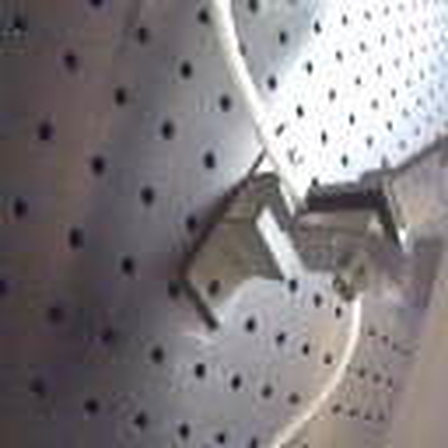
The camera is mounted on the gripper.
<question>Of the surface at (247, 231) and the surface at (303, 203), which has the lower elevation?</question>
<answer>The surface at (247, 231).</answer>
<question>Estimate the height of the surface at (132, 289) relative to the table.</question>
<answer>0.000 m.</answer>
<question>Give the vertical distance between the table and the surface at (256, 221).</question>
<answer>0.027 m.</answer>
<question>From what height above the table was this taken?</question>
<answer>0.149 m.</answer>
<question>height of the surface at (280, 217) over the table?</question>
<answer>0.019 m.</answer>
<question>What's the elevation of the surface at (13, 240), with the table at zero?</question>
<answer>0.000 m.</answer>
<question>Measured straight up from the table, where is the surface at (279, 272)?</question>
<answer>0.026 m.</answer>
